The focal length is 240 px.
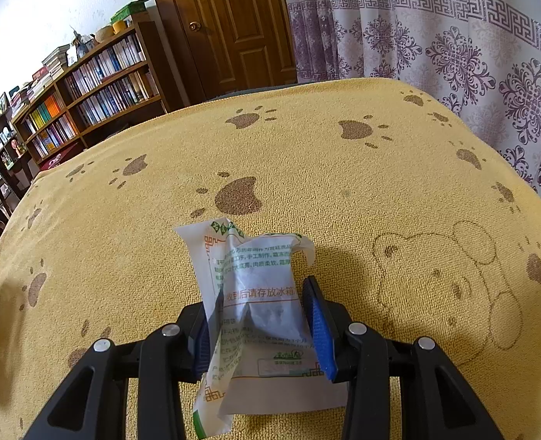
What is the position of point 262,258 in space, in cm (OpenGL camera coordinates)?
(-0.4, -1.7, -10.3)

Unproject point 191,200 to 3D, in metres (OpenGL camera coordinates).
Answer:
(-0.065, 0.016, -0.189)

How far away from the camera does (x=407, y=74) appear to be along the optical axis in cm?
38.7

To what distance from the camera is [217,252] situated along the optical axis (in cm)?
10.0

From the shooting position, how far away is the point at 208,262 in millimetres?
96

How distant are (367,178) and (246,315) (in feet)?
0.445

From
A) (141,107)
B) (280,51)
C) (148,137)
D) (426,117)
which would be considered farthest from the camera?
(141,107)

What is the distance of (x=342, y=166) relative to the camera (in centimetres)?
18.5

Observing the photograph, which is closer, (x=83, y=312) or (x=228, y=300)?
(x=228, y=300)

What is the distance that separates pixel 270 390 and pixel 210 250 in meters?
0.067

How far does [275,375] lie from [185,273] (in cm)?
8.8

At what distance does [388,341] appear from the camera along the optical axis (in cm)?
7.1

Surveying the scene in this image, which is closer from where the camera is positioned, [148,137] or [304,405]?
[304,405]

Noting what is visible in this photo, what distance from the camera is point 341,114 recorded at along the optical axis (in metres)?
0.246

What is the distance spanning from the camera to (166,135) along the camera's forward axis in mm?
291

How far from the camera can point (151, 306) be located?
12.9cm

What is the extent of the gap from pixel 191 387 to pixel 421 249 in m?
0.152

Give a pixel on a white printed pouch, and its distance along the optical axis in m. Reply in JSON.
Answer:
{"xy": [257, 301], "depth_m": 0.095}
